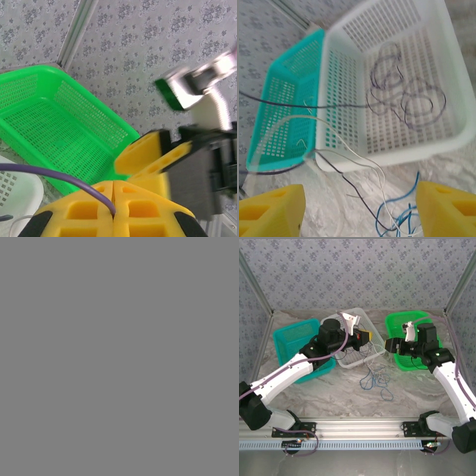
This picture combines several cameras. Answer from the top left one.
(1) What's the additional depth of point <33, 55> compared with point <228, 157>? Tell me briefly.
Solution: Looks like 51.1 centimeters.
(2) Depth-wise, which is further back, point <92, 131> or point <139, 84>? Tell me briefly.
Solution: Point <139, 84> is the more distant one.
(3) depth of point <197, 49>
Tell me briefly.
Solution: Its depth is about 56.7 centimeters.
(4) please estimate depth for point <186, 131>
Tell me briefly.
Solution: Maybe 20.5 centimeters.
